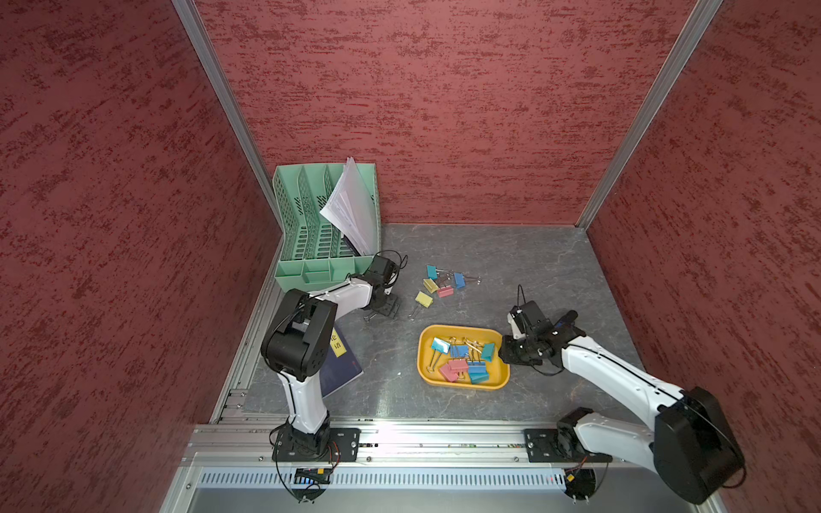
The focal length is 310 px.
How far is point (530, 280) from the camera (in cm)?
107.5
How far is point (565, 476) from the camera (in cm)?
72.9
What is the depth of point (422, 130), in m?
0.952
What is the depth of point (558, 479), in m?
0.718
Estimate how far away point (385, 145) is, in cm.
99.7
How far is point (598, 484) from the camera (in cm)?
70.8
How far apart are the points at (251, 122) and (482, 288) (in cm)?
89.9
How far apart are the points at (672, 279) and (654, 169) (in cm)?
31.9
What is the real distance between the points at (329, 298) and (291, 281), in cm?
49.9
